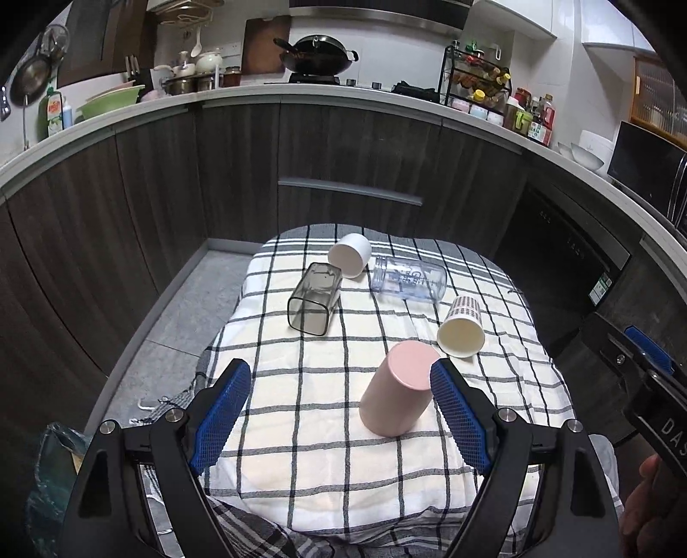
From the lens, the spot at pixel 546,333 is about six hundred forty-six millimetres away.
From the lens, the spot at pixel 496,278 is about five hundred forty millimetres away.
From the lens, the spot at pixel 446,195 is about nine hundred forty-seven millimetres away.
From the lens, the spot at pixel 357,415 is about two hundred eighty-nine millimetres away.
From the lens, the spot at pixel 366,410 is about two hundred sixty-nine millimetres away.
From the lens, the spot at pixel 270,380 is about three hundred nine millimetres away.
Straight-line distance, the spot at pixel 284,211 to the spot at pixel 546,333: one thousand one hundred nine millimetres.
